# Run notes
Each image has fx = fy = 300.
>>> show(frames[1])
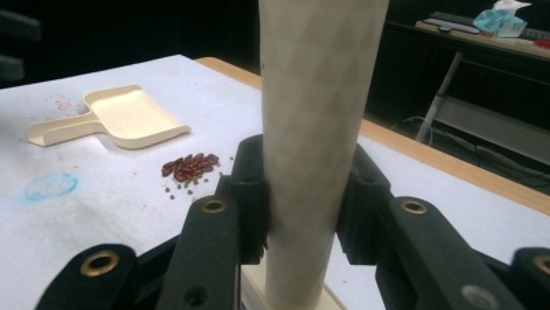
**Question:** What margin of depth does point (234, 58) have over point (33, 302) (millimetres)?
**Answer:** 1531

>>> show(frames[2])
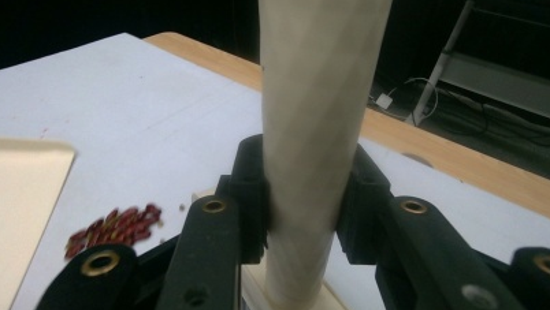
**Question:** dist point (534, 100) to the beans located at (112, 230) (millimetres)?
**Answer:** 1702

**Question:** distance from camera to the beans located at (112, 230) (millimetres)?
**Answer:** 247

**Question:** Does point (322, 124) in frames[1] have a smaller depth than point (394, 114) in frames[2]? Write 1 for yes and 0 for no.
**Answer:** 1

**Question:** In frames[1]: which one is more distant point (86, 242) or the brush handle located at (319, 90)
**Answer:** point (86, 242)

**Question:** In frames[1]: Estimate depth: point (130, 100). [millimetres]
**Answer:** 513

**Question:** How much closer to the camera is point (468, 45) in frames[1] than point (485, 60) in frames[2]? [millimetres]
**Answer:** 339

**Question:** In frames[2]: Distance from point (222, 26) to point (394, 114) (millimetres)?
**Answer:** 1027

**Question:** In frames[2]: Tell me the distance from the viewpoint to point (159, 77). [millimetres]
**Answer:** 438

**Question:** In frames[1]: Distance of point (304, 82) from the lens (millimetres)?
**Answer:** 61

